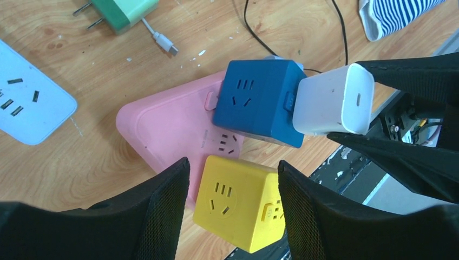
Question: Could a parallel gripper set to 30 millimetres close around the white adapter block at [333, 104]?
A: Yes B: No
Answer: B

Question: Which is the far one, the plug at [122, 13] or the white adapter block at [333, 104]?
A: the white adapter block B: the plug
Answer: B

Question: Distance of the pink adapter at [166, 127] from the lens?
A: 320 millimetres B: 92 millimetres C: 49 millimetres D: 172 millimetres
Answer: D

